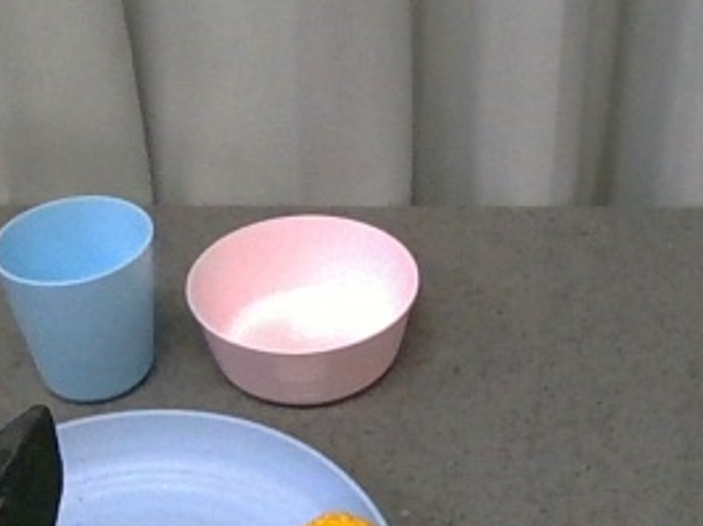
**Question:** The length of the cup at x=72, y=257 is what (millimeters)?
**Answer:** I'd guess 104mm.

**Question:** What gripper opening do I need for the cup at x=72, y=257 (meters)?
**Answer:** Approximately 0.069m.

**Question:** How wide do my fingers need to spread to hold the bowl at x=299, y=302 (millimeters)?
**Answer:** Close to 115mm.

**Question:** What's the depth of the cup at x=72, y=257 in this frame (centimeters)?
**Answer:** I'd estimate 55.7cm.

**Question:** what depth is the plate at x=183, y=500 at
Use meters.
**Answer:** Its depth is about 0.471m.

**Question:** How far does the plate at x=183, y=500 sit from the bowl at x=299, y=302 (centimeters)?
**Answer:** Roughly 15.9cm in a straight line.

